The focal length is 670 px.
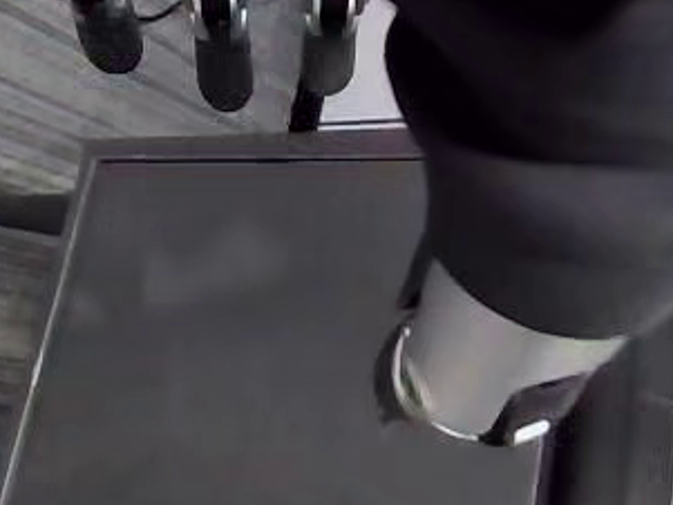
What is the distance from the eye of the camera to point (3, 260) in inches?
22.62

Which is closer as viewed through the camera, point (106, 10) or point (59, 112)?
point (106, 10)

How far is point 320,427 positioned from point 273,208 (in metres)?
0.110

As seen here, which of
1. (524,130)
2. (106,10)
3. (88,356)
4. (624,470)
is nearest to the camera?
(524,130)

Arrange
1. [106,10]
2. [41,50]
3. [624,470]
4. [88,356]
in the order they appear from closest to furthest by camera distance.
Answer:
[106,10]
[624,470]
[88,356]
[41,50]

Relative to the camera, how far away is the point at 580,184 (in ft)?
0.213

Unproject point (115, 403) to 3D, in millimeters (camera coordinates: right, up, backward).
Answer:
(-126, -85, -388)

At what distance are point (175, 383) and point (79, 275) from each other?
0.118 m

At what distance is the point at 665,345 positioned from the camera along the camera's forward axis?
0.238 meters

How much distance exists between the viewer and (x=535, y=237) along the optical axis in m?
0.072

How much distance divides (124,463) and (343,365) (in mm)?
152

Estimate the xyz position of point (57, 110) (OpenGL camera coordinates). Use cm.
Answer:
(-25.9, 13.1, -60.0)

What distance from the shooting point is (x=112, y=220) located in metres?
0.420

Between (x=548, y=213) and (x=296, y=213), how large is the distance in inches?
10.73

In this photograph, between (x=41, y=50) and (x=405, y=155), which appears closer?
(x=405, y=155)

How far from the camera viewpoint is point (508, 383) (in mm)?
105

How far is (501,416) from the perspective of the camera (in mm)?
116

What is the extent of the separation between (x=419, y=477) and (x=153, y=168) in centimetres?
23.9

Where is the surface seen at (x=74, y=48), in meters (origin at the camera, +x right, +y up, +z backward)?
(-0.246, 0.192, -0.606)

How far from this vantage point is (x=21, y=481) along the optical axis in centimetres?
43.0

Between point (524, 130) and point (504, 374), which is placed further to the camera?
point (504, 374)

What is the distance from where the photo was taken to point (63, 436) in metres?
0.411
